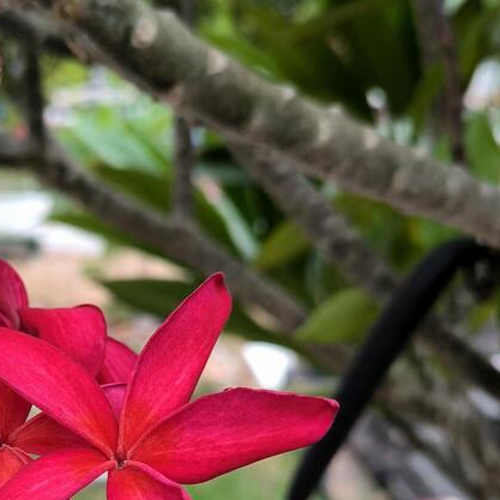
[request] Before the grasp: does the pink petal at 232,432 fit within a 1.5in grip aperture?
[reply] Yes.
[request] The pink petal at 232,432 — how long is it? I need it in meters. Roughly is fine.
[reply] Roughly 0.05m.
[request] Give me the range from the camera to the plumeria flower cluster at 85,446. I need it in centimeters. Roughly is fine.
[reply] Roughly 37cm.
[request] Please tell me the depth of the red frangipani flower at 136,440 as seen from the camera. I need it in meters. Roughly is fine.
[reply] Roughly 0.37m.
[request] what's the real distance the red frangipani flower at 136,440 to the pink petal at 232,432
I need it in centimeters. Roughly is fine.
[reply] Roughly 2cm.
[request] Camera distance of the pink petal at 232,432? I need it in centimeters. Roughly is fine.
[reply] Roughly 37cm.
